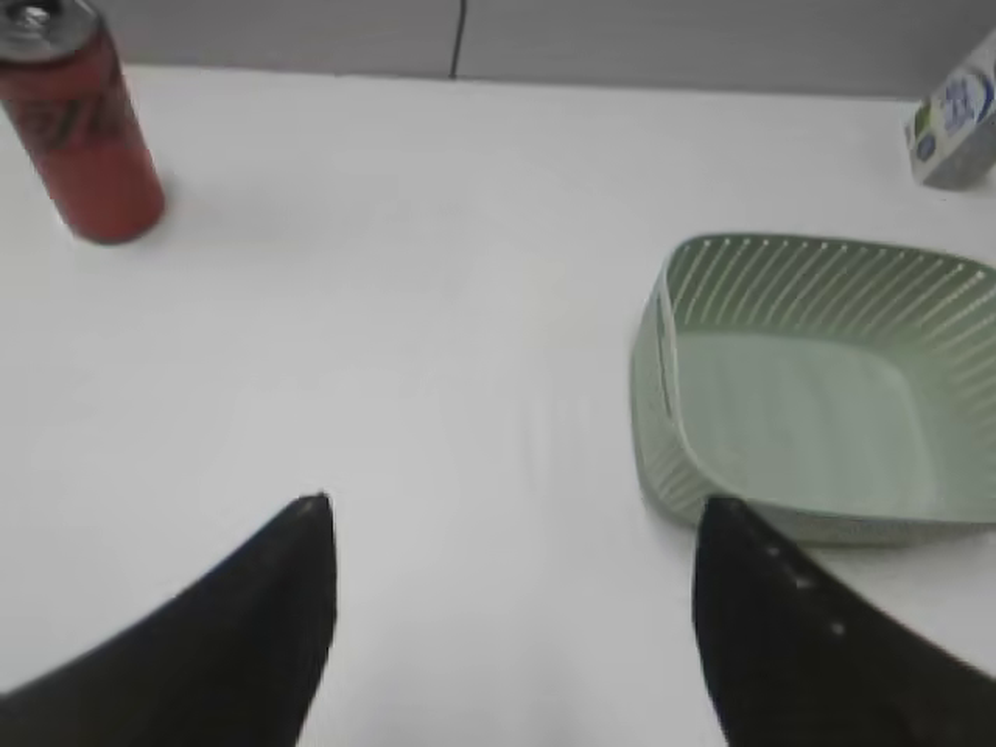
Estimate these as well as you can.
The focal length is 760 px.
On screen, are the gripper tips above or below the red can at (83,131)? below
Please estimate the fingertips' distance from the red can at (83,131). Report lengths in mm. 397 mm
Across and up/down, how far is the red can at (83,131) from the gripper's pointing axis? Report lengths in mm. 226 mm to the left, 33 mm up
